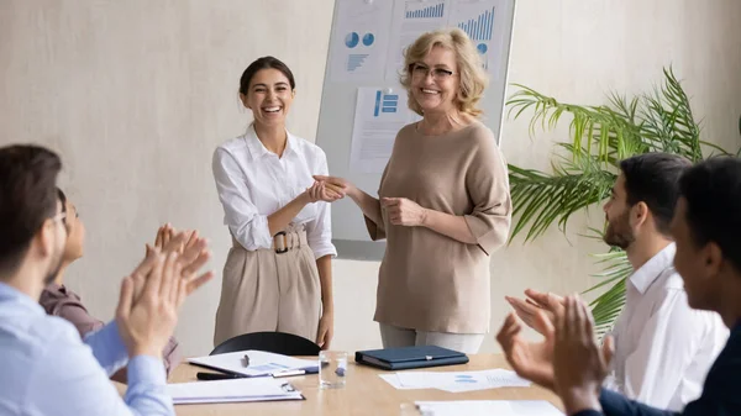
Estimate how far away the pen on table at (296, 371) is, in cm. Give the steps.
Edge pixels: (268, 373), (319, 370)
Physical span ≈ 15.0 cm
Apparent span = √((319 − 268)² + (373 − 370)²) = 51 px
Focal length ≈ 970 px
Distance from the camera = focal length × physical span ÷ apparent span = 970 × 15.0 ÷ 51 = 285.3 cm
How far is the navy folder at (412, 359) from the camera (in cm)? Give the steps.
Edge pixels: (356, 362), (464, 353)
Physical span ≈ 33.6 cm
Apparent span = √((464 − 356)² + (362 − 353)²) = 108 px
Distance from the camera = focal length × physical span ÷ apparent span = 970 × 33.6 ÷ 108 = 301.8 cm
